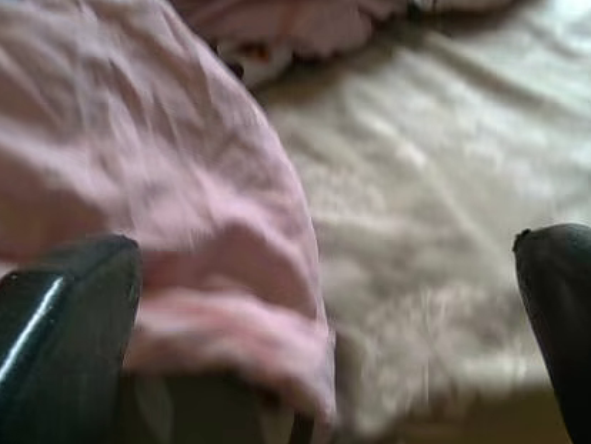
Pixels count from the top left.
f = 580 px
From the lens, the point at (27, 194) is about 9.8 inches away.
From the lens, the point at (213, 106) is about 12.2 inches away.
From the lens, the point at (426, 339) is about 11.6 inches away.
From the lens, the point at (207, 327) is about 9.6 inches away.
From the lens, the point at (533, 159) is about 16.1 inches away.
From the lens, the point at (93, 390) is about 3.1 inches away.
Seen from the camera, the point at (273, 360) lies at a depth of 9.5 inches.
